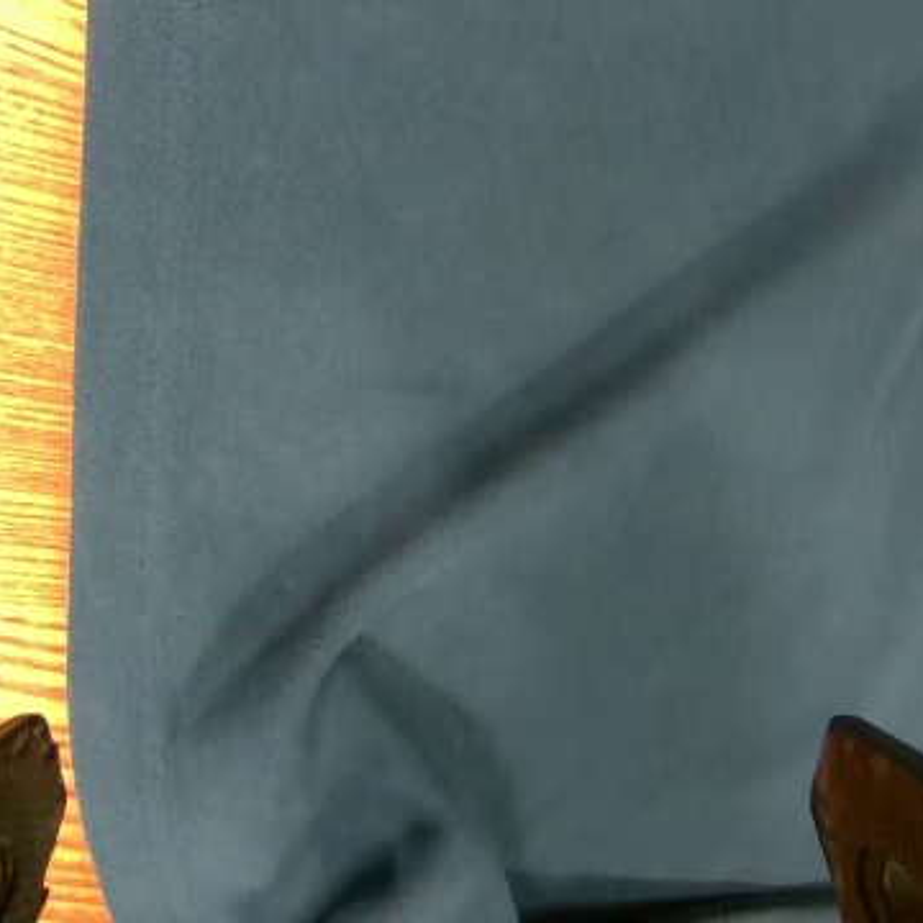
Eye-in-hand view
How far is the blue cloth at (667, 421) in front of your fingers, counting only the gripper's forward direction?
about 145 millimetres
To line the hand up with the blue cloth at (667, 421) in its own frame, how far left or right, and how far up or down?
63 millimetres right and 20 millimetres down
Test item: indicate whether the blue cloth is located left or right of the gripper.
right
